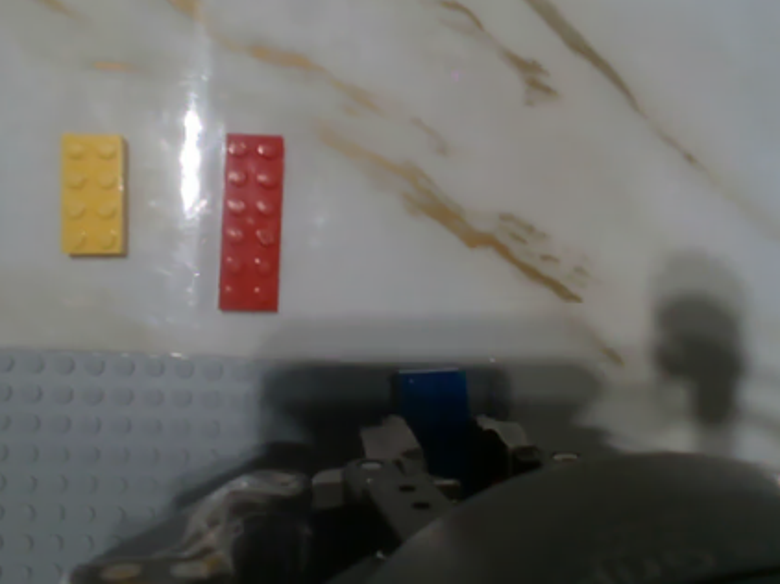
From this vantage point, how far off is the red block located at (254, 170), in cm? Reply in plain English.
The red block located at (254, 170) is at a depth of 23.0 cm.

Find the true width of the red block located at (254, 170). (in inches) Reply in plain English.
The breadth of the red block located at (254, 170) is about 0.6 in.

